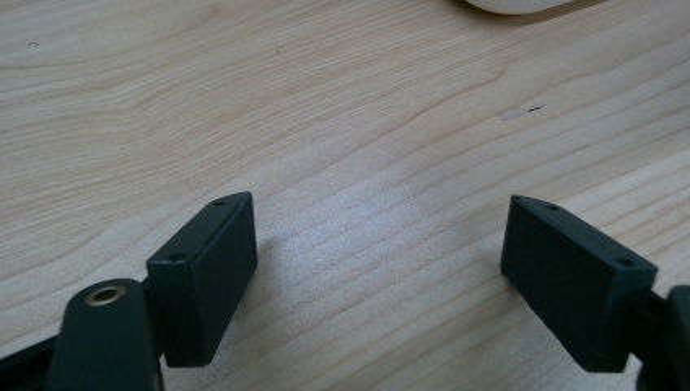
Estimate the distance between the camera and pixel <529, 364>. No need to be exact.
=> 92 millimeters
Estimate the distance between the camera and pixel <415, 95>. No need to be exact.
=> 137 millimeters
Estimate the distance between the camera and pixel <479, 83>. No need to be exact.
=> 139 millimeters
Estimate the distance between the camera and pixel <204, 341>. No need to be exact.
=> 63 millimeters
